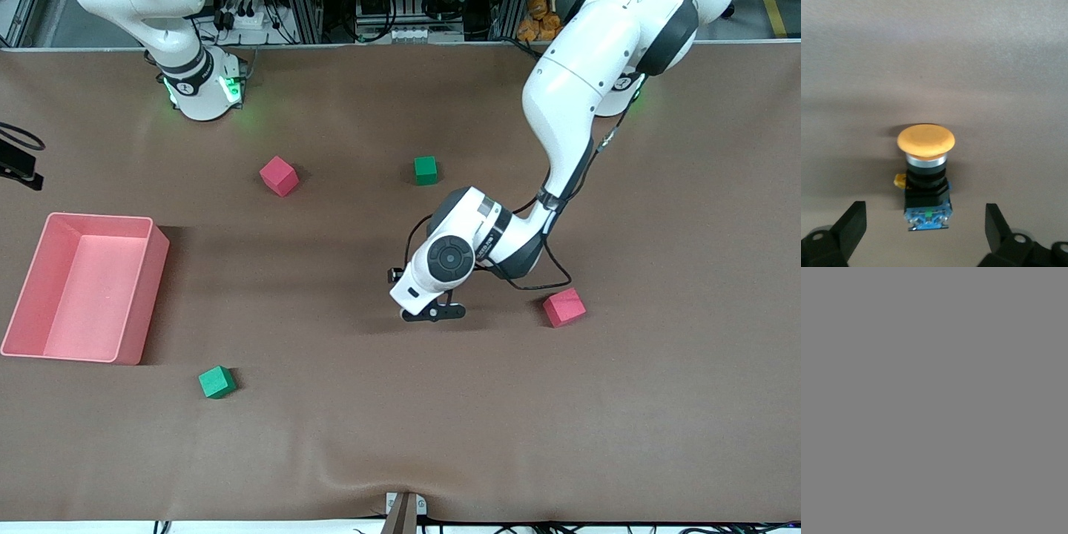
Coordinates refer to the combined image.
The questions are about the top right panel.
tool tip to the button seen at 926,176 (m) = 0.036
